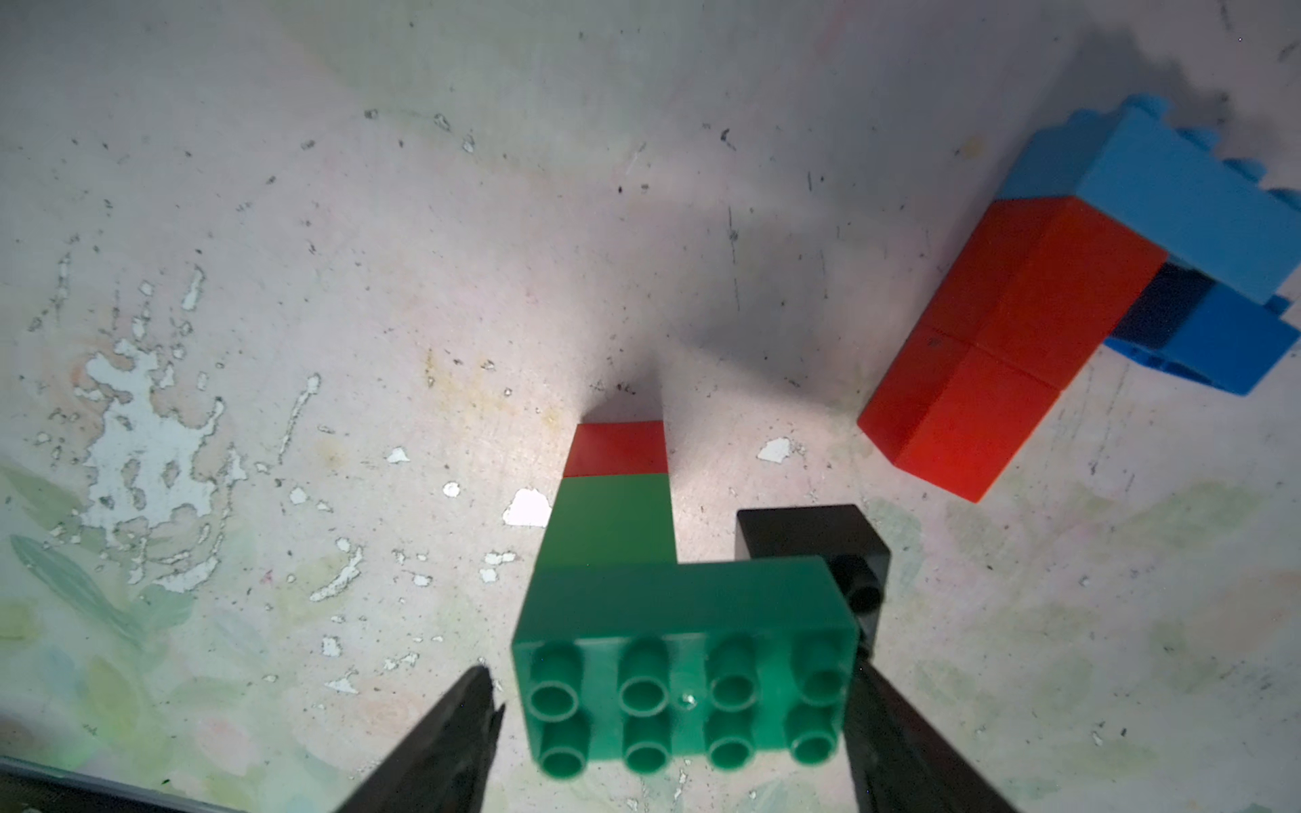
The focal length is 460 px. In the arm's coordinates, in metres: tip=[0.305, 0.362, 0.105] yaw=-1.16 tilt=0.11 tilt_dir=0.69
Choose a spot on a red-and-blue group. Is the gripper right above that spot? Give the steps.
Red-and-blue group: pixel (1020, 330)
Going straight down, the gripper lands at: (660, 681)
Error right in the image ≈ 0.099 m
Error up in the image ≈ 0.059 m
Image right, in the arm's axes = (cos(yaw), sin(yaw)) = (cos(-1.16), sin(-1.16)) = (0.399, -0.917)
Image up, in the arm's axes = (-sin(yaw), cos(yaw)) = (0.917, 0.399)
Move = error right × image right + error up × image up = 0.099 × (0.399, -0.917) + 0.059 × (0.917, 0.399) = (0.094, -0.067) m
Goal = tip + move = (0.305, 0.362) + (0.094, -0.067) = (0.399, 0.295) m
Distance to move = √(0.094² + (-0.067)²) = 0.115 m
Lined up (within 0.02 m)? 0.115 ≥ 0.02, so no
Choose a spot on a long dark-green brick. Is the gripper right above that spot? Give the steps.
Long dark-green brick: pixel (683, 669)
Going straight down, the gripper lands at: (660, 681)
Error right in the image ≈ 0.004 m
Error up in the image ≈ 0.020 m
Image right, in the arm's axes = (cos(yaw), sin(yaw)) = (cos(-1.16), sin(-1.16)) = (0.399, -0.917)
Image up, in the arm's axes = (-sin(yaw), cos(yaw)) = (0.917, 0.399)
Move = error right × image right + error up × image up = 0.004 × (0.399, -0.917) + 0.020 × (0.917, 0.399) = (0.020, 0.004) m
Goal = tip + move = (0.305, 0.362) + (0.020, 0.004) = (0.325, 0.366) m
Distance to move = √(0.020² + 0.004²) = 0.02040 m
Lined up (within 0.02 m)? 0.02040 ≥ 0.02, so no
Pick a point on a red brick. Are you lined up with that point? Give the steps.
Red brick: pixel (618, 448)
Going straight down, the gripper lands at: (660, 681)
Error right in the image ≈ -0.016 m
Error up in the image ≈ 0.018 m
Image right, in the arm's axes = (cos(yaw), sin(yaw)) = (cos(-1.16), sin(-1.16)) = (0.399, -0.917)
Image up, in the arm's axes = (-sin(yaw), cos(yaw)) = (0.917, 0.399)
Move = error right × image right + error up × image up = -0.016 × (0.399, -0.917) + 0.018 × (0.917, 0.399) = (0.010, 0.022) m
Goal = tip + move = (0.305, 0.362) + (0.010, 0.022) = (0.315, 0.384) m
Distance to move = √(0.010² + 0.022²) = 0.024 m
Lined up (within 0.02 m)? 0.024 ≥ 0.02, so no
